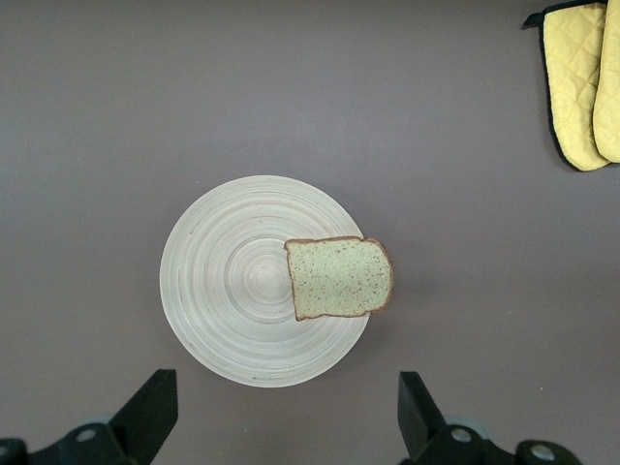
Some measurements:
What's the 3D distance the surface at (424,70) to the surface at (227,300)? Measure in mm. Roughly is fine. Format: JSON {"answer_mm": 436}
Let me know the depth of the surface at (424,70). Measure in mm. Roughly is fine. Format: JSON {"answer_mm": 527}
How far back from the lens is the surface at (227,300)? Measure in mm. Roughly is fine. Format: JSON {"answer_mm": 553}
